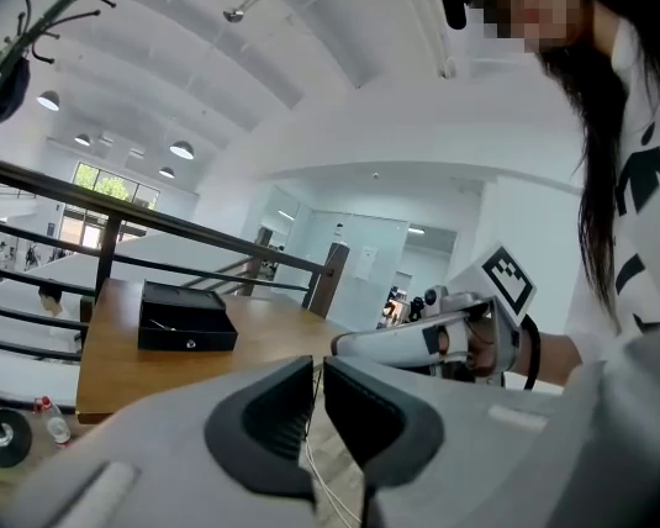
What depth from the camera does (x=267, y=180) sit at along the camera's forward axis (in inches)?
119.76

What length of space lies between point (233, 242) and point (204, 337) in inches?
26.07

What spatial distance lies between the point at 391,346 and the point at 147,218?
36.25 inches

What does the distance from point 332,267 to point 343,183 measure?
9.586 feet

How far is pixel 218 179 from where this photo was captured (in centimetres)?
396.2

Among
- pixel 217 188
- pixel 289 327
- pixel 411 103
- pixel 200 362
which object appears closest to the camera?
pixel 200 362

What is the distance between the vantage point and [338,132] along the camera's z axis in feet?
6.55

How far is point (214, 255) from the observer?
2126 mm

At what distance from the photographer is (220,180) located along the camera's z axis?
395.7 centimetres

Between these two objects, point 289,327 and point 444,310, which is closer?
point 444,310

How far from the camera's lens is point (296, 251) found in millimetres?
4484

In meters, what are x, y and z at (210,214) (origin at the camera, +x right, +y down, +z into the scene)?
(-2.935, -1.247, 3.998)

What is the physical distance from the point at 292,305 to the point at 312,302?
64.3 cm

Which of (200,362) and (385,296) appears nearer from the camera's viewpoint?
(200,362)

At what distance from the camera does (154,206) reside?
409.2 cm

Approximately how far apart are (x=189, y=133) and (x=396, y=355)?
5.85 m

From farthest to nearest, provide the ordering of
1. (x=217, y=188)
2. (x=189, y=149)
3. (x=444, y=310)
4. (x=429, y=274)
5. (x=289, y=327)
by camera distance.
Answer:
(x=429, y=274) > (x=217, y=188) > (x=189, y=149) > (x=289, y=327) > (x=444, y=310)

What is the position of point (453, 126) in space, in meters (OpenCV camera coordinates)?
(1.099, -1.203, 1.264)

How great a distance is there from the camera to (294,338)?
0.66 metres

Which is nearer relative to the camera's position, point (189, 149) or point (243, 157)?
point (189, 149)

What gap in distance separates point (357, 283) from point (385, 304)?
0.68 metres

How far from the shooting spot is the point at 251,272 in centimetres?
256.1

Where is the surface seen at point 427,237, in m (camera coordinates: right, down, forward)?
(2.776, -0.754, 4.994)
